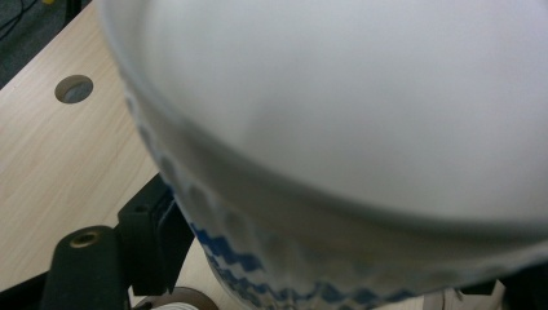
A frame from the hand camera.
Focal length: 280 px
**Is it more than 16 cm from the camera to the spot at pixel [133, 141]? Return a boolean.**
true

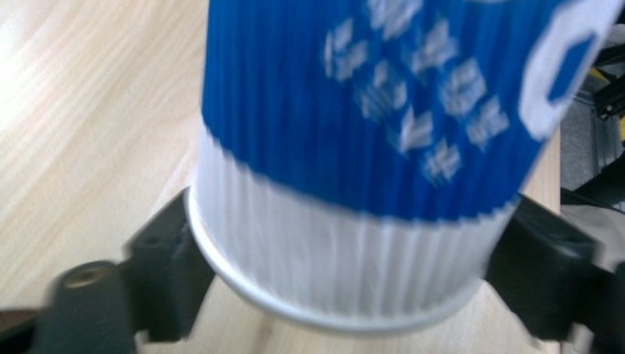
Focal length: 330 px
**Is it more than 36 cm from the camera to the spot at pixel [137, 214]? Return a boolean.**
false

